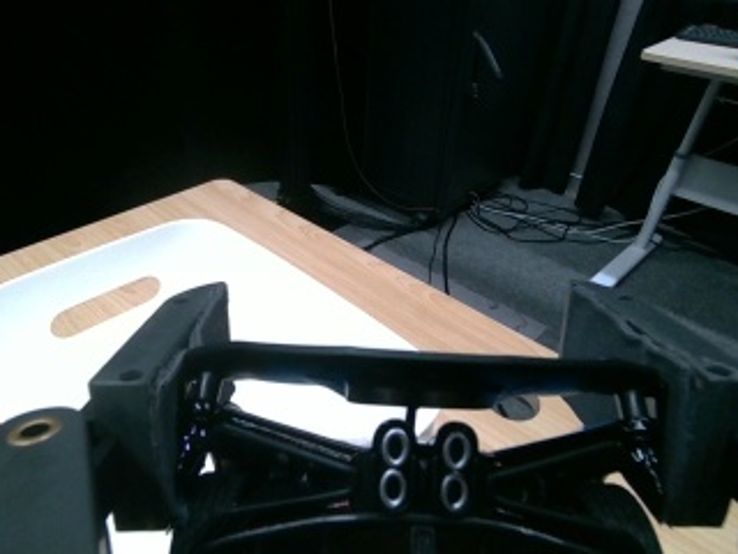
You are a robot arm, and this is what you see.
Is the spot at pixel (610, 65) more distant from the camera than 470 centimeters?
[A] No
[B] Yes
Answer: [A]
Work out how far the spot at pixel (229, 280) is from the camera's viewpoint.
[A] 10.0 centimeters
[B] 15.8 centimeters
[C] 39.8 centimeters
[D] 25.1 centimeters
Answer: [C]
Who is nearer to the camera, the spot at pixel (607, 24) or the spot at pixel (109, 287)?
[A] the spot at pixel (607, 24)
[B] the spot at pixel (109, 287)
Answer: [B]
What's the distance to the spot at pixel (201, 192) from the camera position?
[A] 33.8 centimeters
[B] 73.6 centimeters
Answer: [B]
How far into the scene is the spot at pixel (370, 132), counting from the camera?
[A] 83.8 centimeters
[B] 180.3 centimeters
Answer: [B]
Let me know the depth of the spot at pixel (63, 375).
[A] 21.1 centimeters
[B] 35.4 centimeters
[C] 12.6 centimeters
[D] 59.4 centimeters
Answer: [B]
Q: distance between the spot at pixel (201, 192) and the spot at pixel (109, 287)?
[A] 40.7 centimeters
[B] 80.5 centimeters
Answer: [A]
